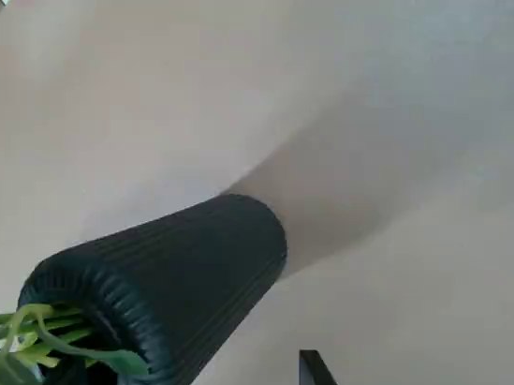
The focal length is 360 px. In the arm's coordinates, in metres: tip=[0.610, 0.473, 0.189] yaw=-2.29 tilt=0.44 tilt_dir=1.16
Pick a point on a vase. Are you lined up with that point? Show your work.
Vase: pixel (210, 268)
Going straight down, the gripper lands at: (236, 306)
Gap right in the image ≈ -0.014 m
Gap up in the image ≈ 0.021 m
Image right, in the arm's axes = (cos(yaw), sin(yaw)) = (cos(-2.29), sin(-2.29)) = (-0.659, -0.752)
Image up, in the arm's axes = (-sin(yaw), cos(yaw)) = (0.752, -0.659)
Move = gap right × image right + gap up × image up = -0.014 × (-0.659, -0.752) + 0.021 × (0.752, -0.659) = (0.025, -0.003) m
Goal = tip + move = (0.610, 0.473) + (0.025, -0.003) = (0.635, 0.470) m
Distance to move = √(0.025² + (-0.003)²) = 0.025 m
Lined up (within 0.02 m)? 0.025 ≥ 0.02, so no
